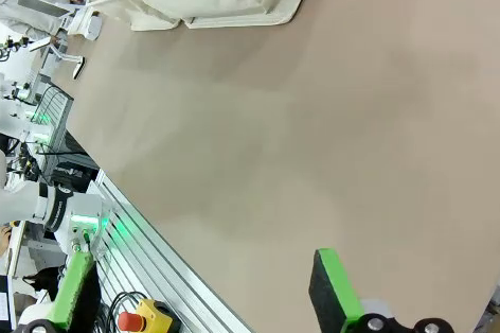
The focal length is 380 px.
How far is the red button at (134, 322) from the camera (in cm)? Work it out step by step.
Real size ≈ 4.9 cm
Edges: (117, 320), (144, 324)
Size in the image = sqrt((144 - 117)^2 + (324 - 320)^2) = 27 px
Distance = focal length * real size / size in the image = 380 * 4.9 / 27 = 69.0 cm
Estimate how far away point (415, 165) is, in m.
0.277
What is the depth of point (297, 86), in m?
0.406
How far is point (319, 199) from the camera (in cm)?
34.4
